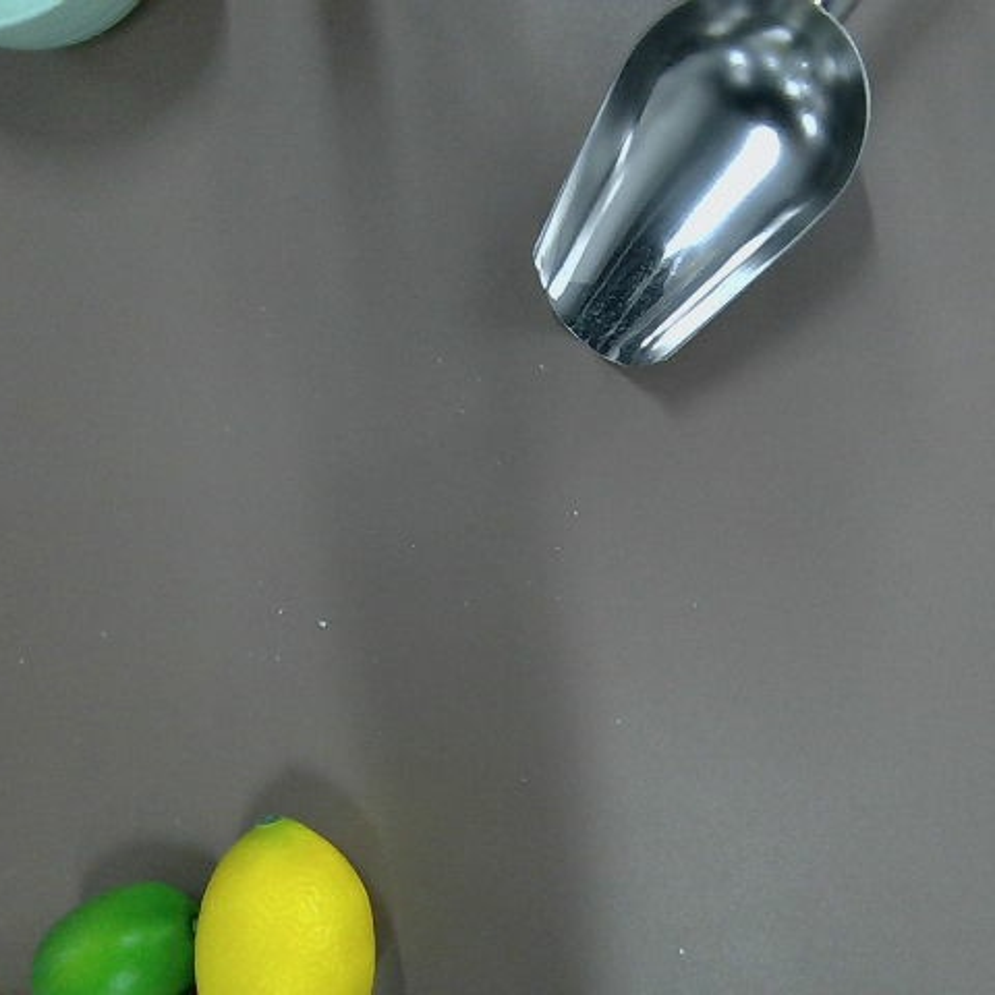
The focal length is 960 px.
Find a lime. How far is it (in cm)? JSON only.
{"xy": [117, 946], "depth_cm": 36.9}
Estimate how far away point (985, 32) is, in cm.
39.0
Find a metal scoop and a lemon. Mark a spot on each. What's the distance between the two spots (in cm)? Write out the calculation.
Metal scoop: pixel (707, 187), depth ≈ 37.6 cm
Lemon: pixel (287, 908), depth ≈ 35.4 cm
Offset across the image ≈ 31.6 cm
Depth offset = 37.6 − 35.4 = 2.2 cm
Total distance = √(offset across the image² + depth offset²) = √(31.6² + 2.2²) = 31.7 cm
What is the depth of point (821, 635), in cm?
38.9
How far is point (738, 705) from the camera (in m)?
0.39
